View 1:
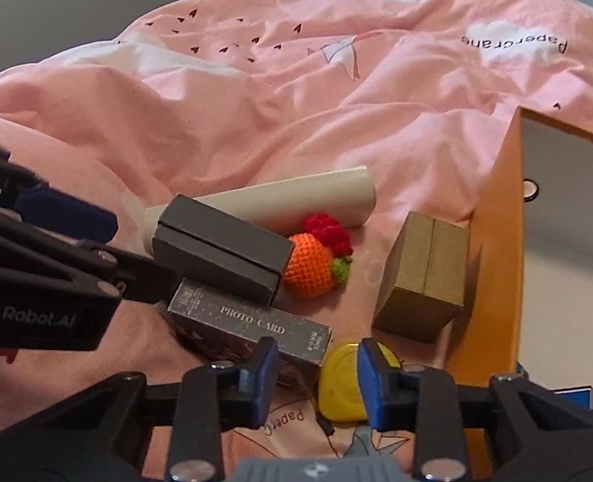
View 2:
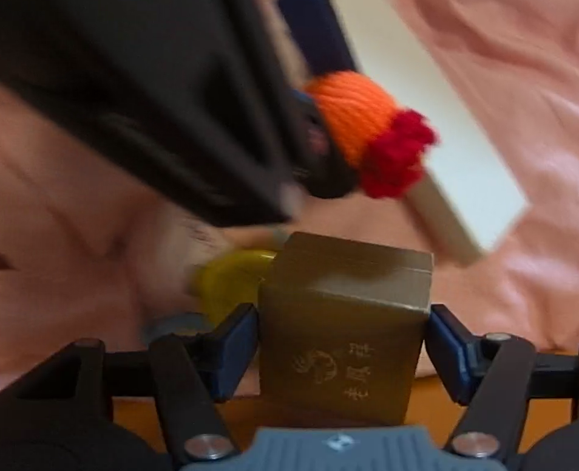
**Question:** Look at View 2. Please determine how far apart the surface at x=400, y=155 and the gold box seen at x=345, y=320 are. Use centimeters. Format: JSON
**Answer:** {"estimate_cm": 5.6}

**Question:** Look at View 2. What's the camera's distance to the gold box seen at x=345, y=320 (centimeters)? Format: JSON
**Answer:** {"estimate_cm": 12.8}

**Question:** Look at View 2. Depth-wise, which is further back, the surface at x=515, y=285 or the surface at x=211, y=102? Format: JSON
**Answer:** {"estimate": "surface at x=515, y=285"}

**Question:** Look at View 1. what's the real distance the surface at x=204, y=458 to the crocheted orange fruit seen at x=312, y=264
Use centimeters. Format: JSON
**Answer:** {"estimate_cm": 20.3}

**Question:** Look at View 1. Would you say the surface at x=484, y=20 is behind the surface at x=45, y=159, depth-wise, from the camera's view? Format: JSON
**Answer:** {"estimate": true}

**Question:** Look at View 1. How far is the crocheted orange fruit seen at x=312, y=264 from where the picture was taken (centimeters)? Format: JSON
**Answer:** {"estimate_cm": 26.1}

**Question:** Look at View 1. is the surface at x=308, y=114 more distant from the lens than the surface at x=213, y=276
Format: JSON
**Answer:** {"estimate": true}

